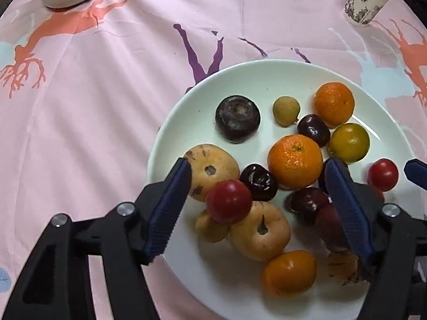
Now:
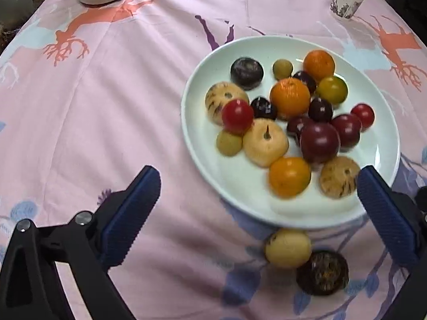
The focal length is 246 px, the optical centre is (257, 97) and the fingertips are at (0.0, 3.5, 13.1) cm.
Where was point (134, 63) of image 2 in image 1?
[94, 96]
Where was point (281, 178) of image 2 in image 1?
[279, 277]
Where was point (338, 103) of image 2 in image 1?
[357, 161]
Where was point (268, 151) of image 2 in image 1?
[264, 250]
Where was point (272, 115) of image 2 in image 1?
[270, 192]
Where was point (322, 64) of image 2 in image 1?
[339, 106]
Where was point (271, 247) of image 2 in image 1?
out of view
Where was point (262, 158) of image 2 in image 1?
[257, 255]
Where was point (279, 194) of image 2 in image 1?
[276, 294]
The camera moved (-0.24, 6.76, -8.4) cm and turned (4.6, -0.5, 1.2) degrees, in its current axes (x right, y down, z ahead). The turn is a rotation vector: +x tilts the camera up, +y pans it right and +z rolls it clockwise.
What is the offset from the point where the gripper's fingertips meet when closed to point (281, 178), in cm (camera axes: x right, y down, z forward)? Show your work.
In image 1: (279, 277)
Lens distortion: too large to triangulate
Depth ≈ 20.6 cm
Right of the camera ≈ 2.1 cm
Down from the camera ≈ 7.1 cm
From the fingertips = (right, down, depth) - fingertips = (2.1, 7.1, 20.6) - (0.0, 3.5, 13.1) = (2.1, 3.6, 7.5) cm
Would the fingertips close on that exact spot? no
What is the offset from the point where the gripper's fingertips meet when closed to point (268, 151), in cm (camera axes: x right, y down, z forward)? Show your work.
In image 1: (264, 250)
Lens distortion: too large to triangulate
Depth ≈ 22.4 cm
Right of the camera = (x - centre x) · depth / focal length = (268 - 257) · 22.4 / 246 = 1.0 cm
Down from the camera = (y - centre y) · depth / focal length = (151 - 97) · 22.4 / 246 = 4.9 cm
From the fingertips = (right, down, depth) - fingertips = (1.0, 4.9, 22.4) - (0.0, 3.5, 13.1) = (1.0, 1.4, 9.3) cm
Would the fingertips close on that exact spot? no
